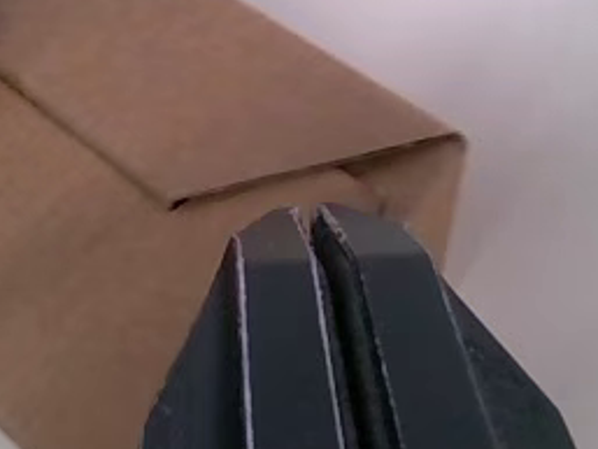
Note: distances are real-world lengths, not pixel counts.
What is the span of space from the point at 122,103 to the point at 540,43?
0.375 ft

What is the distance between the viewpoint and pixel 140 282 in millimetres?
112

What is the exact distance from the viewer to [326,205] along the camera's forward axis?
0.353ft

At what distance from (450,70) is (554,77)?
0.022 m

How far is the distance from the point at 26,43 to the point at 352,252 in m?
0.070

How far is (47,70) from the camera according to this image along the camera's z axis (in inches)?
5.10

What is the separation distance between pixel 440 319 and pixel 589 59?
0.479 feet

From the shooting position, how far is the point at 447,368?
0.069 meters

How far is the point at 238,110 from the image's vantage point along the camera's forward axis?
12.4 centimetres

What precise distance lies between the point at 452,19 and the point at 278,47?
92mm

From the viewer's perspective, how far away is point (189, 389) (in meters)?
0.068

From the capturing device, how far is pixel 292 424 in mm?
64

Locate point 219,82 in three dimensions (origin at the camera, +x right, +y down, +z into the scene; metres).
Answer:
(-0.011, -0.020, 0.127)

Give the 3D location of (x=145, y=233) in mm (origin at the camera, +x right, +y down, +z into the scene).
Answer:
(-19, 1, 115)

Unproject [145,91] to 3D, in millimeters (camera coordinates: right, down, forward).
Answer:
(-21, -18, 127)

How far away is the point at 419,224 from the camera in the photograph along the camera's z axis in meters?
0.125

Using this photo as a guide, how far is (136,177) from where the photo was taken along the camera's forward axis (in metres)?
0.119
